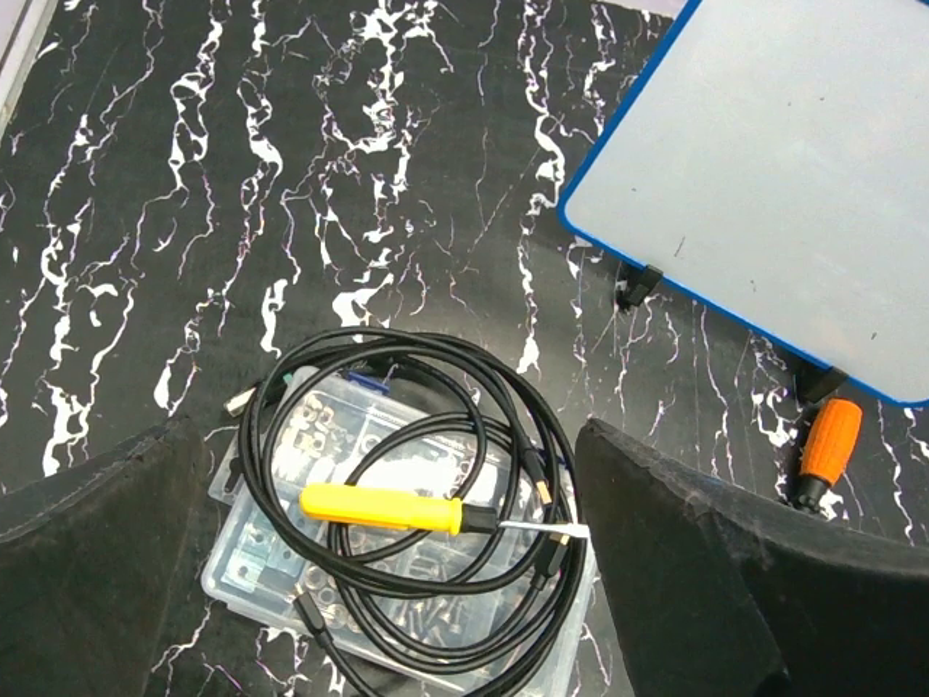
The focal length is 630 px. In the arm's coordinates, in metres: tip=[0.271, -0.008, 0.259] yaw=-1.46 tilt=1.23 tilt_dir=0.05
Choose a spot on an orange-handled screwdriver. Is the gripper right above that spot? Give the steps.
Orange-handled screwdriver: pixel (836, 424)
Going straight down, the gripper lands at: (332, 508)
Error right in the picture ≈ 0.347 m
Error up in the picture ≈ 0.067 m
Picture right, in the arm's axes = (cos(yaw), sin(yaw)) = (cos(-1.46), sin(-1.46)) = (0.111, -0.994)
Picture up, in the arm's axes = (-sin(yaw), cos(yaw)) = (0.994, 0.111)
Move = error right × picture right + error up × picture up = 0.347 × (0.111, -0.994) + 0.067 × (0.994, 0.111) = (0.105, -0.337) m
New position = tip + move = (0.271, -0.008) + (0.105, -0.337) = (0.376, -0.345) m
Length of the move = √(0.105² + (-0.337)²) = 0.353 m
Lined up (within 0.02 m)? 0.353 ≥ 0.02, so no
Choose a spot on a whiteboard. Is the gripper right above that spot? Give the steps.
Whiteboard: pixel (803, 170)
Going straight down, the gripper lands at: (332, 508)
Error right in the picture ≈ 0.261 m
Error up in the picture ≈ 0.189 m
Picture right, in the arm's axes = (cos(yaw), sin(yaw)) = (cos(-1.46), sin(-1.46)) = (0.111, -0.994)
Picture up, in the arm's axes = (-sin(yaw), cos(yaw)) = (0.994, 0.111)
Move = error right × picture right + error up × picture up = 0.261 × (0.111, -0.994) + 0.189 × (0.994, 0.111) = (0.217, -0.238) m
New position = tip + move = (0.271, -0.008) + (0.217, -0.238) = (0.488, -0.246) m
Length of the move = √(0.217² + (-0.238)²) = 0.322 m
Lined up (within 0.02 m)? 0.322 ≥ 0.02, so no
